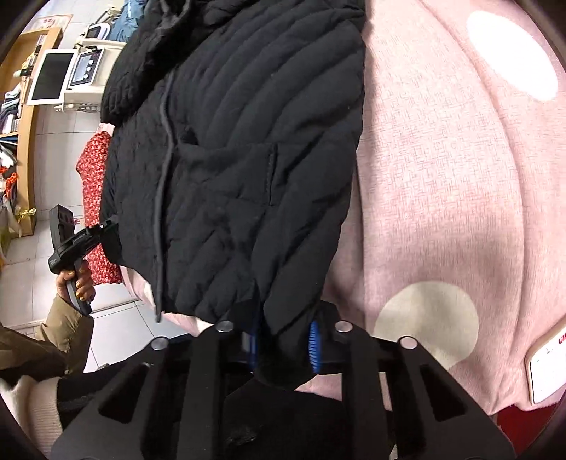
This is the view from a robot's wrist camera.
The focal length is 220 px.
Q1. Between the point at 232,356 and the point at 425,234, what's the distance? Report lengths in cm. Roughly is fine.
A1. Approximately 10 cm

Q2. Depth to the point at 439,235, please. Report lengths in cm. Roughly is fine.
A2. Approximately 9 cm

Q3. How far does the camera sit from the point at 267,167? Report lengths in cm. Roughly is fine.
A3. Approximately 10 cm

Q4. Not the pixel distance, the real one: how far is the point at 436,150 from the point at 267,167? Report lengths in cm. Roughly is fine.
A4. Approximately 9 cm

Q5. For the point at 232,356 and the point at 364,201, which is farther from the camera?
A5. The point at 364,201

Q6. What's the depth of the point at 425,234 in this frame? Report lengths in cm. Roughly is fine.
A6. Approximately 9 cm

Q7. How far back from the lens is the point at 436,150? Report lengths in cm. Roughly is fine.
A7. Approximately 9 cm

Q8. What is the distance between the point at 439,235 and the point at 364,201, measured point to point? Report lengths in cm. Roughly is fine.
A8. Approximately 5 cm

